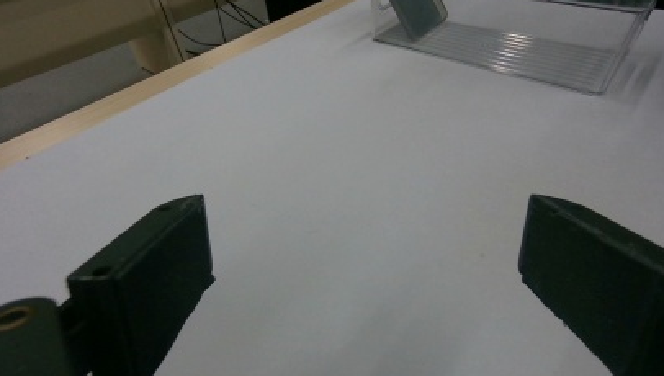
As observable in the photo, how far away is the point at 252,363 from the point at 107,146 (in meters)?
0.253

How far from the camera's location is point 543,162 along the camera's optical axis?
0.843 feet

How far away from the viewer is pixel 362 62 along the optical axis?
0.397 meters

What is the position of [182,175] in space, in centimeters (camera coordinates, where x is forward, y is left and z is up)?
(27.9, 11.8, 1.0)

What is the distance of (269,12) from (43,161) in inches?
55.76

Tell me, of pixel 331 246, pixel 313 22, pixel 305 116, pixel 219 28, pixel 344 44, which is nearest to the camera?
pixel 331 246

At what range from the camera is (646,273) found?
6.4 cm

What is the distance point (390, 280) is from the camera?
19.8cm

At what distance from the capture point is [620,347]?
7.0 cm

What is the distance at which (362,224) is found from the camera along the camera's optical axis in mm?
229

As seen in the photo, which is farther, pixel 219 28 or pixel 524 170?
pixel 219 28

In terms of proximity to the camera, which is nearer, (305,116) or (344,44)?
(305,116)

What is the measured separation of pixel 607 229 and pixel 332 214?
173 millimetres

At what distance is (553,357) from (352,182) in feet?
0.506

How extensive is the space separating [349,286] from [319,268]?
21 millimetres

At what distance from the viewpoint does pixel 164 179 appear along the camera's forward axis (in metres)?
0.279

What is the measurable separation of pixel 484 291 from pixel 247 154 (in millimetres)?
201

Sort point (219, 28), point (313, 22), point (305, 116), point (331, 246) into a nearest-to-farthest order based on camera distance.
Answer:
point (331, 246) < point (305, 116) < point (313, 22) < point (219, 28)

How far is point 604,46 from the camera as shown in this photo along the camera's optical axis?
0.300 m

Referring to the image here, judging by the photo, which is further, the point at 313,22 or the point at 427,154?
the point at 313,22

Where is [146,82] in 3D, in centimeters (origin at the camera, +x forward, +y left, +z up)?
(45.1, 23.8, 13.5)

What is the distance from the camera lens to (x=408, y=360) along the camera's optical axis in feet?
0.548

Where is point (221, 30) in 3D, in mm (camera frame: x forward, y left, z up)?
(1734, 544, 779)
